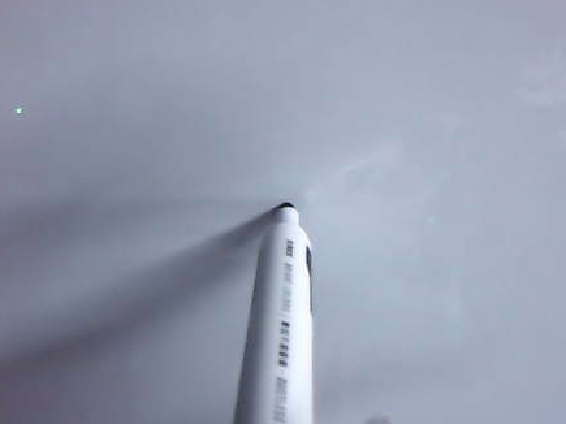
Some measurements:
The camera is separated from the point at (560,249) by 17.1cm.
The distance between the lens and the point at (113,35) is 17.1cm.
The range from the camera to the point at (362,26) is 16.0cm.
The z-distance from the camera to the point at (540,229) is 17.0cm.
The distance from the camera to the point at (479,150) comes out to 16.6cm.
The point at (513,90) sits 15.9cm from the camera.
